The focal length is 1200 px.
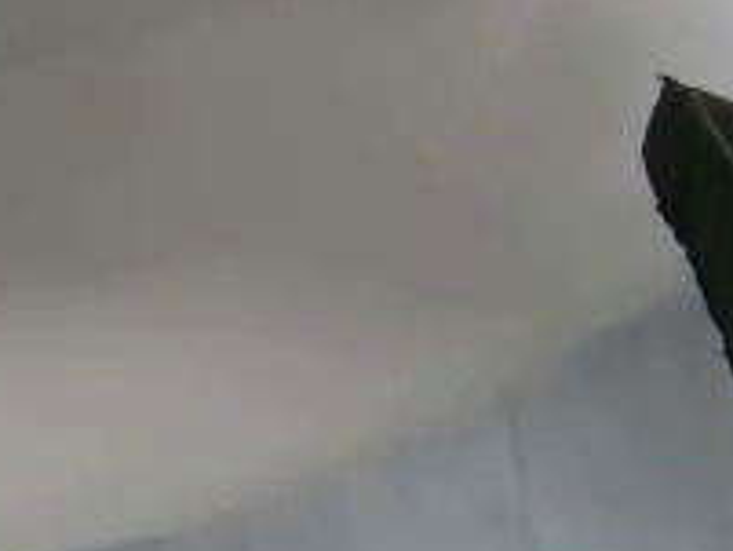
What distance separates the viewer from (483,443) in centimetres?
72.4

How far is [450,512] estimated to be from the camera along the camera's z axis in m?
0.729

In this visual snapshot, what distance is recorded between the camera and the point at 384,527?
745 millimetres

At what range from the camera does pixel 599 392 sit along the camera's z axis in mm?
697

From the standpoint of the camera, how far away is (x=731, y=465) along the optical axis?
0.668 m

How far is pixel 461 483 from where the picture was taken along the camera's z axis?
727 mm

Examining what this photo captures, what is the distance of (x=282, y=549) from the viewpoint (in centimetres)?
77.4

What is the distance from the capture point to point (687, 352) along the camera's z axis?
0.679 meters
